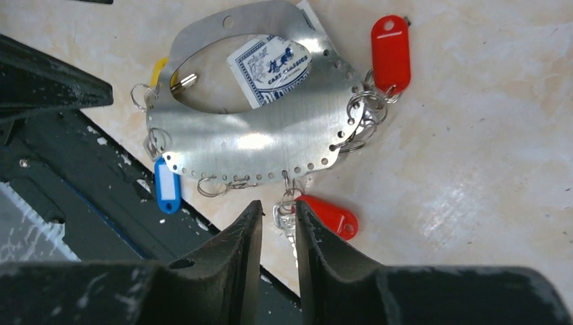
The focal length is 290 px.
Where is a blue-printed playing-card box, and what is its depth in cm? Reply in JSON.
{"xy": [270, 71], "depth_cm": 19.1}
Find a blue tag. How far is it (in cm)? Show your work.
Position in the image: (167, 189)
Opposite edges: (165, 163), (170, 213)
Apparent size = sqrt((170 - 165)^2 + (213 - 163)^2) = 50 px
True size: about 4.2 cm
Depth = focal length * true size / apparent size = 290 * 4.2 / 50 = 24.4 cm
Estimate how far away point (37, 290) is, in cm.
3.1
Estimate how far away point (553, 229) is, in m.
0.166
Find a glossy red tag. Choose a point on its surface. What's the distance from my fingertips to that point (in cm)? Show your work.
Where the fingertips would meet: at (278, 205), depth: about 14.9 cm
Glossy red tag: at (391, 50), depth: about 18.1 cm
Forward = object depth - fingertip depth = 18.1 - 14.9 = 3.2 cm
Right of the fingertips: about 6.9 cm
Down from the fingertips: about -9.1 cm
Total distance = sqrt(forward^2 + right^2 + down^2) = sqrt(3.2^2 + 6.9^2 + (-9.1)^2) = 11.9 cm
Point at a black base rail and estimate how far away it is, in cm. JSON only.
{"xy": [67, 203], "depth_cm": 27.9}
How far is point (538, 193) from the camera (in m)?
0.166
